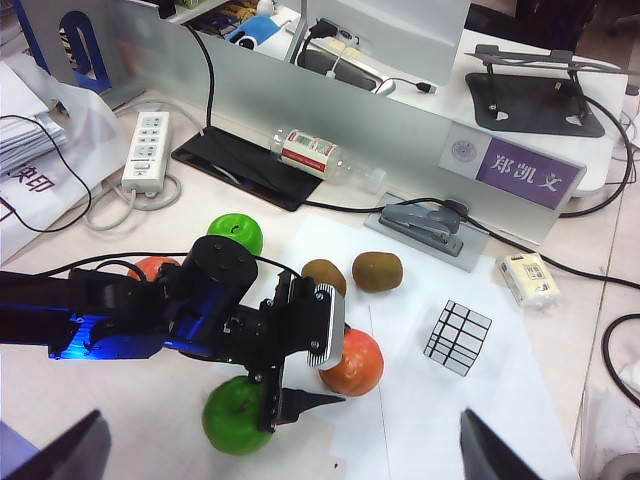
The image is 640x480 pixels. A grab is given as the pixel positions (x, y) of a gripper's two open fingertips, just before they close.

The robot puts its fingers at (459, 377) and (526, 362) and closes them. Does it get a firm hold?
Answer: No

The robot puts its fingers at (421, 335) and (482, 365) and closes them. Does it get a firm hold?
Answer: Yes

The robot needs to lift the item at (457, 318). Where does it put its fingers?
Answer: [[427, 323], [486, 353]]

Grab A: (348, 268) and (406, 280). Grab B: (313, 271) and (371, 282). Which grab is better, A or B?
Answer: A

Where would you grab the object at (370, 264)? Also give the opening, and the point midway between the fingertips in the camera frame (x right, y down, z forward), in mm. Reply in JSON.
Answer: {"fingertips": [[347, 280], [404, 269]], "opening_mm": 87, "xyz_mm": [72, 52, 651]}

